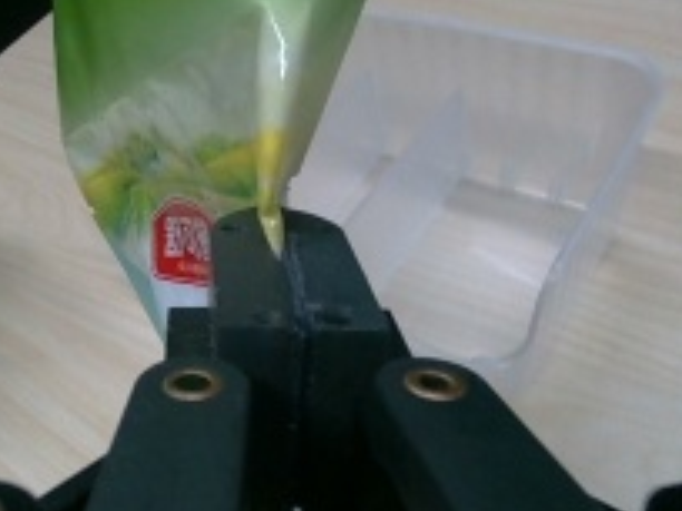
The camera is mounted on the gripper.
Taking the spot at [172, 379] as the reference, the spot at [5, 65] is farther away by 20.9 inches.
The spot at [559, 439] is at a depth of 12.6 inches.
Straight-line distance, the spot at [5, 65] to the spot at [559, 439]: 21.1 inches.
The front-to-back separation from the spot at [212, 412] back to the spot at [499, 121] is 12.4 inches.
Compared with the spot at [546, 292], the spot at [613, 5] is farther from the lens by 9.1 inches.
